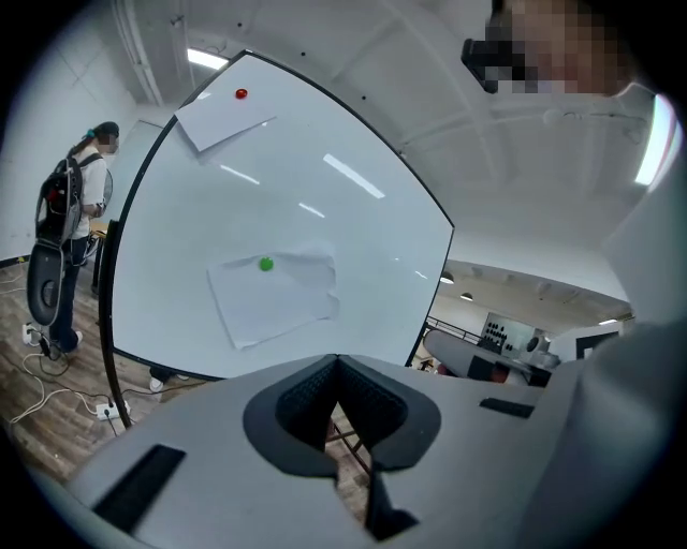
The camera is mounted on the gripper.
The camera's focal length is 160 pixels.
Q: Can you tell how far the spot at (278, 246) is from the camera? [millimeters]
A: Approx. 343 millimeters
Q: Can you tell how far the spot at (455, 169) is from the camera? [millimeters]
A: Approx. 1971 millimeters
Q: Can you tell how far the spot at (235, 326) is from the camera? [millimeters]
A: Approx. 318 millimeters
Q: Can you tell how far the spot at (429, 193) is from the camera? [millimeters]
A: Approx. 604 millimeters
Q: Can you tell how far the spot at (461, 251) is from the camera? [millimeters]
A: Approx. 2529 millimeters
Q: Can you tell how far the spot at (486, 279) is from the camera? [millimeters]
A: Approx. 4127 millimeters
